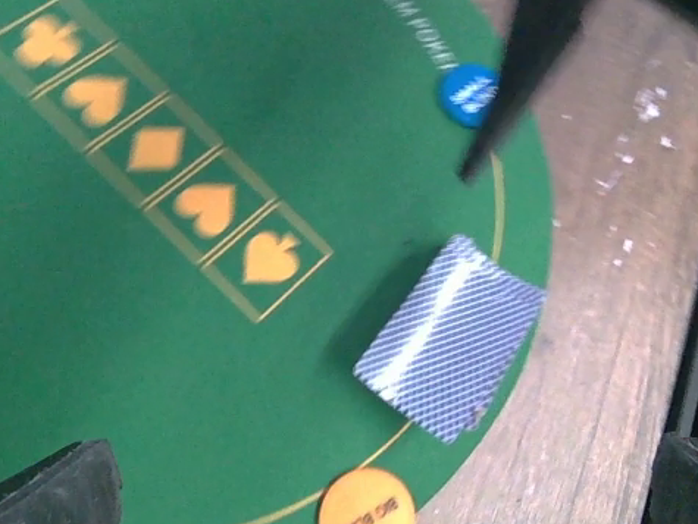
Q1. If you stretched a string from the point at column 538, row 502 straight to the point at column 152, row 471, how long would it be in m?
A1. 0.203 m.

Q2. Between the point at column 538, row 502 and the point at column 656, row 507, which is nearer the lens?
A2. The point at column 656, row 507.

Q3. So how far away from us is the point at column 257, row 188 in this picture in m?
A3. 0.335 m.

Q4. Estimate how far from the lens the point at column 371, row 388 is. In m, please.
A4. 0.309 m.

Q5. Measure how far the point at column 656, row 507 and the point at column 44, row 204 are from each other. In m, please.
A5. 0.315 m.

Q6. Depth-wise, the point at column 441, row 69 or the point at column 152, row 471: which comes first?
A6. The point at column 152, row 471.

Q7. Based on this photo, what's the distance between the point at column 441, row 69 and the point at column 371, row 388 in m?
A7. 0.215 m.

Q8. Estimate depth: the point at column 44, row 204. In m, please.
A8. 0.313 m.

